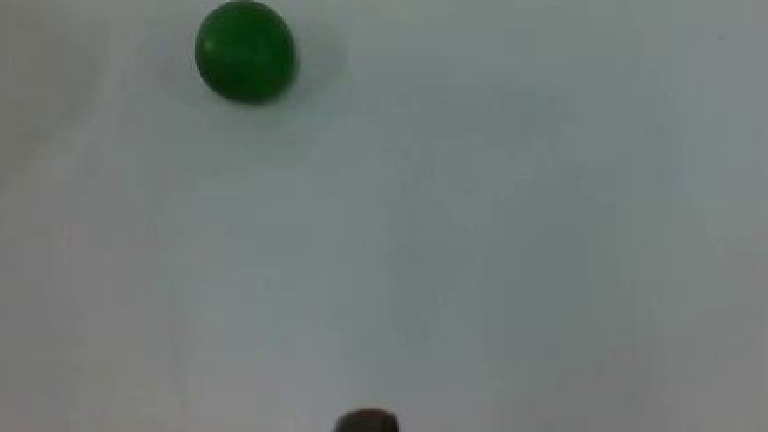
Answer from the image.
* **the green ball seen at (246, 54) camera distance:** 18 in
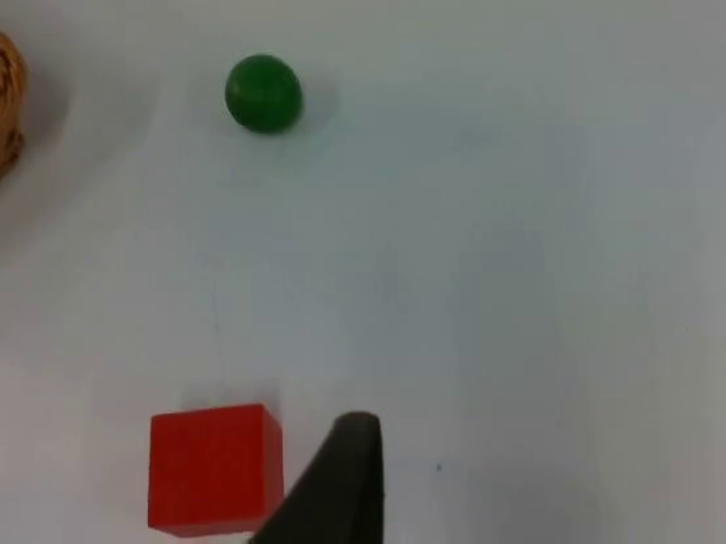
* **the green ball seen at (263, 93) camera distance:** 18 in
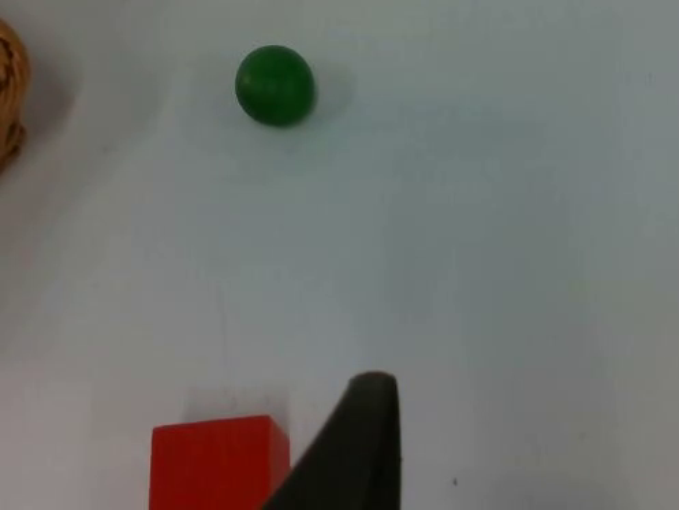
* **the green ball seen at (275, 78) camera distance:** 18 in
